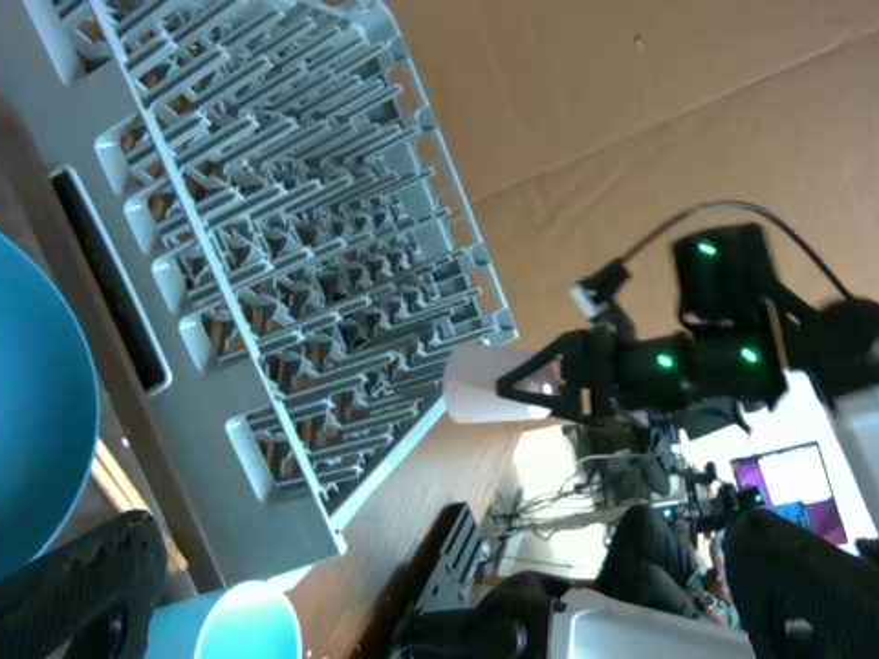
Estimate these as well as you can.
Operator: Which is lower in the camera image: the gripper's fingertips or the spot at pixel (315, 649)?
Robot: The spot at pixel (315, 649)
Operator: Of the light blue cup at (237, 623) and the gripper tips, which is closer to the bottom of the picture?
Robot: The light blue cup at (237, 623)
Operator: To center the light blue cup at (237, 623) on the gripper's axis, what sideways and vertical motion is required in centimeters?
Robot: Left: 11.9 cm / down: 22.6 cm
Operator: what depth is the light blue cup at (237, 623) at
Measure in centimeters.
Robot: Approximately 33.6 cm
